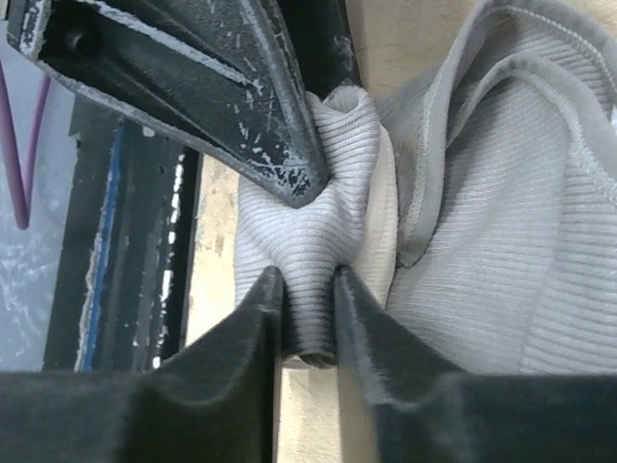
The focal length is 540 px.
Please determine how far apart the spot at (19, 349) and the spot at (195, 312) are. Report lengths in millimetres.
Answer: 172 mm.
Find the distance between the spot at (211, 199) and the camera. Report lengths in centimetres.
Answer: 23.9 cm.
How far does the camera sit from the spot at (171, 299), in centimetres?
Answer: 24.2 cm.
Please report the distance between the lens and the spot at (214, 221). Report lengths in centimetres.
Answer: 23.5 cm.
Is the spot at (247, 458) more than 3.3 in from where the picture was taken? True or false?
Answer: False.
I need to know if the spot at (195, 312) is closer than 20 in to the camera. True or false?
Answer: True.
